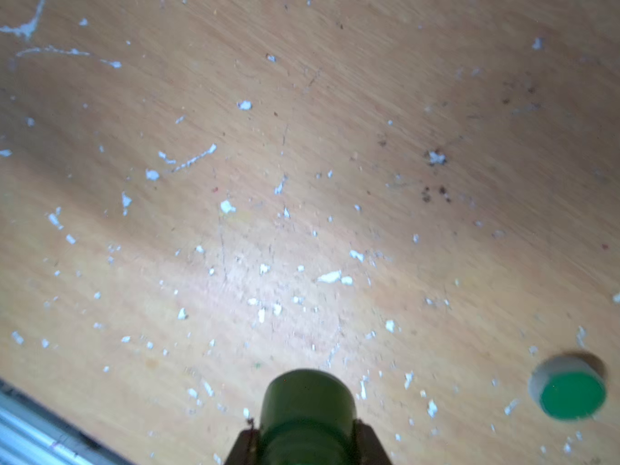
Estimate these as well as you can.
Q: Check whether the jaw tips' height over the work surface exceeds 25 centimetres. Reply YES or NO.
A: NO
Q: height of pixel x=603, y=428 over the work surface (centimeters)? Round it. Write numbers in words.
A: Zero centimetres
